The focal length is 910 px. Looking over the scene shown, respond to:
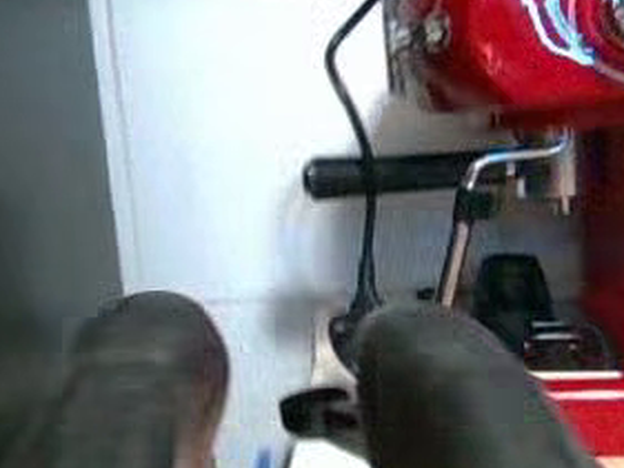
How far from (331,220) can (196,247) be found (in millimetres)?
109

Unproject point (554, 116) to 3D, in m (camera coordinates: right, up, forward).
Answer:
(0.125, 0.061, 0.488)

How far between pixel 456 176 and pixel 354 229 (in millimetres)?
148

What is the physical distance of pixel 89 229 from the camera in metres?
0.599

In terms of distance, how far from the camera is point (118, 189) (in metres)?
0.708

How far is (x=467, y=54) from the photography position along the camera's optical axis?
46.9 centimetres

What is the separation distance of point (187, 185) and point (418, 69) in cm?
24.8

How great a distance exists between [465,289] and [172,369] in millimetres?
563

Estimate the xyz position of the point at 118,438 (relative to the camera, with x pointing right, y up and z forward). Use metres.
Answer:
(-0.014, -0.015, 0.065)

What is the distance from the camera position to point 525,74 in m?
0.463

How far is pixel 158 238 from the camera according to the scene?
2.334 ft

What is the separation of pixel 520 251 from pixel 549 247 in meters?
0.020

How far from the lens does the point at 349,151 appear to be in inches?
26.99

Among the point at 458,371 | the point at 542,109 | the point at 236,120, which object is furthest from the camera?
the point at 236,120

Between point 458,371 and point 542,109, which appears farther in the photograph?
point 542,109

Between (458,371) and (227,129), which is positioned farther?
(227,129)

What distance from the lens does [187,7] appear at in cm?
67.9

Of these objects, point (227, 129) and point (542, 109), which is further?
point (227, 129)

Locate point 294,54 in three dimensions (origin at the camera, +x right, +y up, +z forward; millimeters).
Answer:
(-15, 134, 678)

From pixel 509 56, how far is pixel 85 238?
0.292 m

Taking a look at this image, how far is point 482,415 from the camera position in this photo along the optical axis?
7.3 centimetres

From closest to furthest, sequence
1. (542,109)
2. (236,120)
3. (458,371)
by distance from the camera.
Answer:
(458,371), (542,109), (236,120)

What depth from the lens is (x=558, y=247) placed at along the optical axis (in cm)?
65.3
